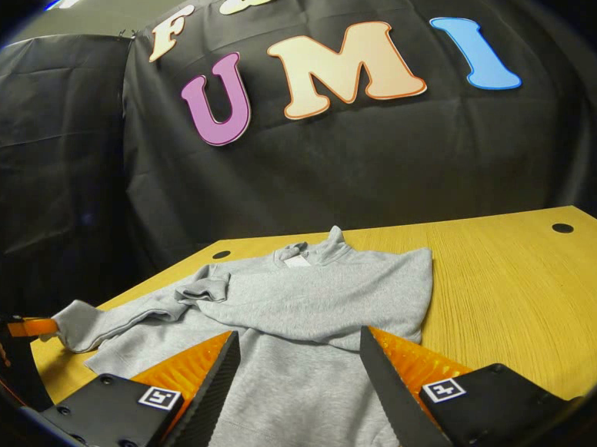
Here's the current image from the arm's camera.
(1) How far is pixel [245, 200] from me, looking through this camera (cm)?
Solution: Depth: 72.6 centimeters.
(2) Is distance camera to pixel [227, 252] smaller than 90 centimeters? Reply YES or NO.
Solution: YES
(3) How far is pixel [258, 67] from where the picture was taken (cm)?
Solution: The depth is 56.4 centimeters.
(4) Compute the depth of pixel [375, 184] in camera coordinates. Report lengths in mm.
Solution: Roughly 575 millimeters from the viewpoint.
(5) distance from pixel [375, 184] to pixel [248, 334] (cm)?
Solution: Close to 47.1 centimeters.
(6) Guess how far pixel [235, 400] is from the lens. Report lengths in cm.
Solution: It's roughly 16.8 centimeters from the lens.
